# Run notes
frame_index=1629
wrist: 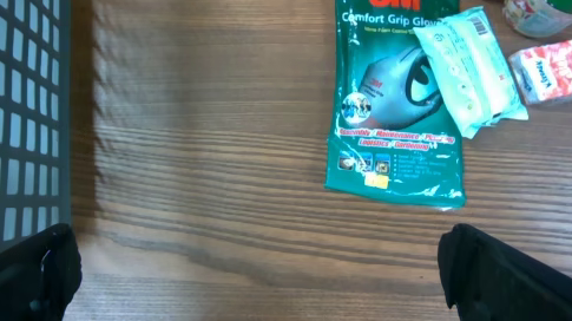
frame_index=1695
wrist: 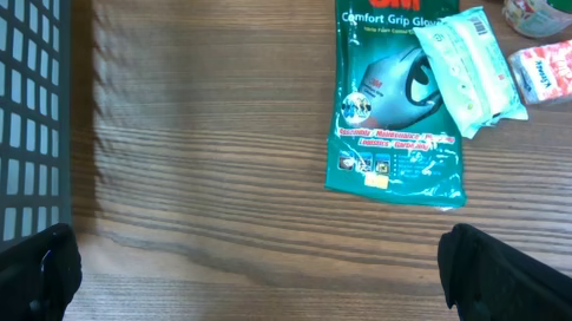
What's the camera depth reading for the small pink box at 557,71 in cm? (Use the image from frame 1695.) 37.7
